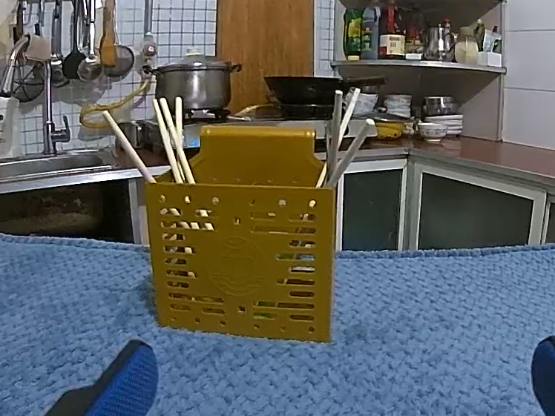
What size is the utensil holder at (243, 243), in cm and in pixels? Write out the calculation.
Actual size: about 18.1 cm
Opposite edges: (235, 334), (242, 129)
Size in the image = sqrt((242 - 235)^2 + (334 - 129)^2) = 205 px
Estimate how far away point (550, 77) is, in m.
1.645
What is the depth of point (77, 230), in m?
1.098
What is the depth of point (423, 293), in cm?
46.0
